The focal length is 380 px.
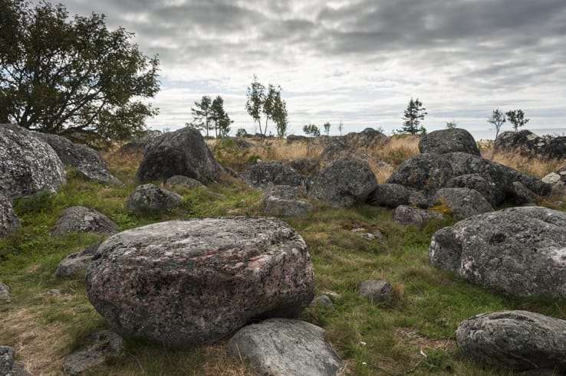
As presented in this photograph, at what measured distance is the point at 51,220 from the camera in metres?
10.1

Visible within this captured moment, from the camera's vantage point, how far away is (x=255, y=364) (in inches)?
159

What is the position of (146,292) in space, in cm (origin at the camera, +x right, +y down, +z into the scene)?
(-158, 120, 436)

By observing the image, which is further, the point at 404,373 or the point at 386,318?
the point at 386,318

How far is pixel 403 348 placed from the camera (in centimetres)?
477

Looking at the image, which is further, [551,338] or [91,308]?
[91,308]

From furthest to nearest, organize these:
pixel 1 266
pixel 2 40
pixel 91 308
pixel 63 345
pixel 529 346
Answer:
pixel 2 40 → pixel 1 266 → pixel 91 308 → pixel 63 345 → pixel 529 346

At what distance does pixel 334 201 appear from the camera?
39.2ft

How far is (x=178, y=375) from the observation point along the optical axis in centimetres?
407

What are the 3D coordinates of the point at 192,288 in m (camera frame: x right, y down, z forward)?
(-1.04, 1.15, 4.36)

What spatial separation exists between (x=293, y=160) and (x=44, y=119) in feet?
43.8

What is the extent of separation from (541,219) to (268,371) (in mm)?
5760

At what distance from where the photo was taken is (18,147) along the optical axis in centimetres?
1204

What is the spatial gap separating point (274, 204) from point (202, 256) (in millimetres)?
6842

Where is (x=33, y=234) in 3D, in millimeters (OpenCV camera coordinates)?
(-6130, 1149, 9305)

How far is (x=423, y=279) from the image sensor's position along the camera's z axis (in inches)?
278

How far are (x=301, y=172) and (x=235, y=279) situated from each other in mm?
14123

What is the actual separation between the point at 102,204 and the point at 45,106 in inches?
429

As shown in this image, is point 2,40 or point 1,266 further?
point 2,40

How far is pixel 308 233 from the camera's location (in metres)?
9.74

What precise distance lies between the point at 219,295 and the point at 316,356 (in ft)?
4.34

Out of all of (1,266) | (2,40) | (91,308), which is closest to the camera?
(91,308)

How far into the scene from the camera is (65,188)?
13.0 metres
